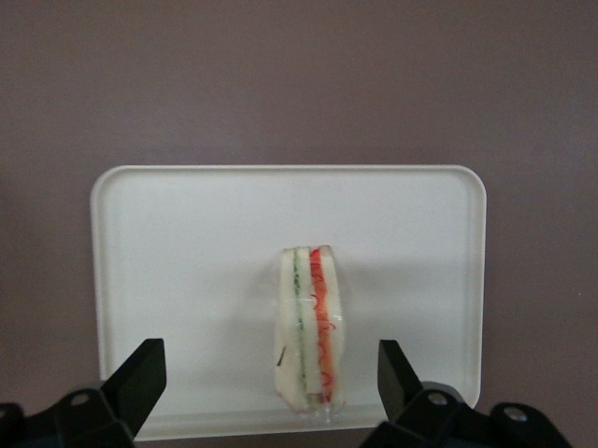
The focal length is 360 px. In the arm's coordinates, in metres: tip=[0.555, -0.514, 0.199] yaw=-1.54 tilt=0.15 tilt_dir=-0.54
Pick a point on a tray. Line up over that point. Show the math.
Tray: at (188, 243)
Spot straight below the gripper: (272, 274)
Error right in the picture ≈ -0.081 m
Error up in the picture ≈ 0.032 m
Picture right, in the arm's axes = (cos(yaw), sin(yaw)) = (cos(-1.54), sin(-1.54)) = (0.031, -1.000)
Picture up, in the arm's axes = (-sin(yaw), cos(yaw)) = (1.000, 0.031)
Move = error right * picture right + error up * picture up = -0.081 * (0.031, -1.000) + 0.032 * (1.000, 0.031) = (0.029, 0.082) m
New position = tip + move = (0.555, -0.514) + (0.029, 0.082) = (0.584, -0.432) m
Distance to move = sqrt(0.029^2 + 0.082^2) = 0.087 m
Lined up before moving (within 0.02 m)? 0.087 >= 0.02, so no
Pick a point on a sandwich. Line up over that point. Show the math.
Sandwich: at (310, 327)
Spot straight below the gripper: (272, 274)
Error right in the picture ≈ 0.031 m
Error up in the picture ≈ -0.037 m
Picture right, in the arm's axes = (cos(yaw), sin(yaw)) = (cos(-1.54), sin(-1.54)) = (0.031, -1.000)
Picture up, in the arm's axes = (-sin(yaw), cos(yaw)) = (1.000, 0.031)
Move = error right * picture right + error up * picture up = 0.031 * (0.031, -1.000) + (-0.037) * (1.000, 0.031) = (-0.036, -0.032) m
New position = tip + move = (0.555, -0.514) + (-0.036, -0.032) = (0.519, -0.546) m
Distance to move = sqrt((-0.036)^2 + (-0.032)^2) = 0.048 m
Lined up before moving (within 0.02 m)? 0.048 >= 0.02, so no
